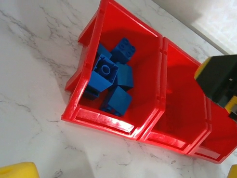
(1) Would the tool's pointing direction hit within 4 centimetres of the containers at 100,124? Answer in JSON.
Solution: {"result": false}
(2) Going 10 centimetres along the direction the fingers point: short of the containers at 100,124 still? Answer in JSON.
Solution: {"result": true}
